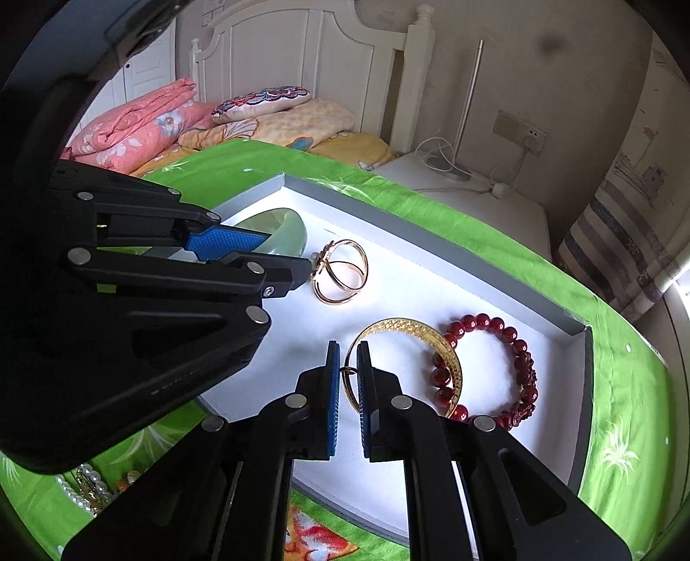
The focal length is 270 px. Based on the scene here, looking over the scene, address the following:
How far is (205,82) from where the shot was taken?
112.5 centimetres

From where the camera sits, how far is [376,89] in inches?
29.92

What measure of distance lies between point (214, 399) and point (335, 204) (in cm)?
16.8

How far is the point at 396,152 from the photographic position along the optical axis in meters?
0.848

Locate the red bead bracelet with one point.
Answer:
[509, 370]

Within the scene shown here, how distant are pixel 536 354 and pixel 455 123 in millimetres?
853

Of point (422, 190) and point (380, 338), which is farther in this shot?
point (422, 190)

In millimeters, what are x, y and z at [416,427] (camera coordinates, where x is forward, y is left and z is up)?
(61, -18, -37)

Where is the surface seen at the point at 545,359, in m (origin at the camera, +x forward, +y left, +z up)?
(0.147, -0.143, -0.053)

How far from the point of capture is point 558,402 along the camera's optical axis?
122 millimetres

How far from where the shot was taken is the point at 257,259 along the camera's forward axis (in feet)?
0.339

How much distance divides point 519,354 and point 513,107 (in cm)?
84.4

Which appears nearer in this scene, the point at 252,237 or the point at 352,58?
the point at 252,237

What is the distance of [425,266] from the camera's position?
0.192m

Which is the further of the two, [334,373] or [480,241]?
[480,241]

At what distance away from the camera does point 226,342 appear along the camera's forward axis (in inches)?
2.38

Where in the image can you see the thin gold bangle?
[413, 345]

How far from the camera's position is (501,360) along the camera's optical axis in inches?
5.76

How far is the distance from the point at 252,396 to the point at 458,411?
0.105 m

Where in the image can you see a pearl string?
[70, 493]
